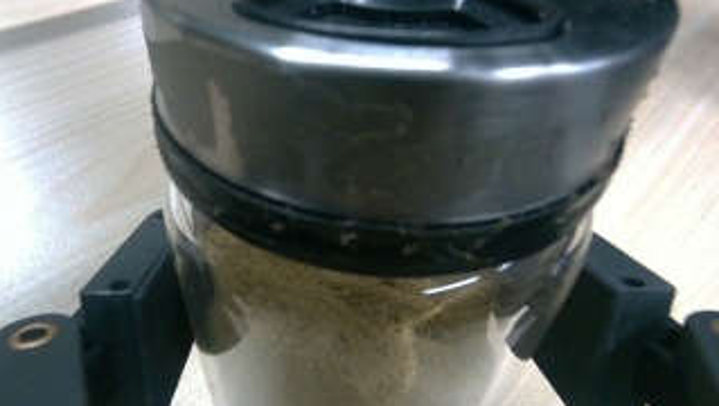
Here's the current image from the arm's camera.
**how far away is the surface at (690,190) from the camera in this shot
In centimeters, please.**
Depth: 23 cm.

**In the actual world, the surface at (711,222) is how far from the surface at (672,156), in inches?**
Straight line: 2 in.

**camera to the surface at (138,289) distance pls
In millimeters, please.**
It's about 65 mm away.

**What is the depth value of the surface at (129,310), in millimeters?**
Looks like 64 mm.

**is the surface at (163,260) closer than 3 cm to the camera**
no

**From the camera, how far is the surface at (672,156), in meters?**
Roughly 0.24 m.

